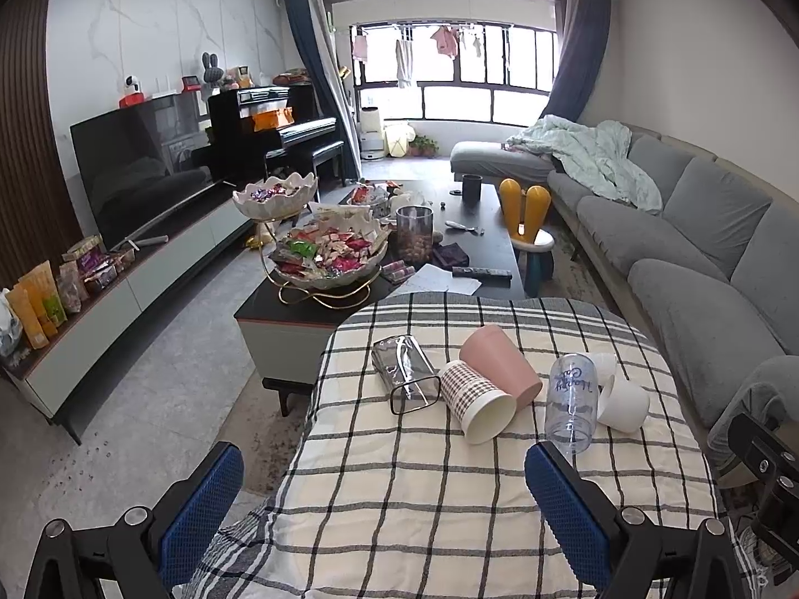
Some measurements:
If a portrait-mode effect kept the foreground crisp and blurred the background, which of the plaid paper cup seen at (481, 407) or the TV console would end up blurrier? the TV console
If something is placed just left of the TV console in the picture, is it on the side of the TV console that faces the plaid paper cup seen at (481, 407)? no
Suppose the pink cup seen at (488, 350) and the TV console swapped positions. From the camera's view, which side of the pink cup seen at (488, 350) would the TV console sit on, right or left? right
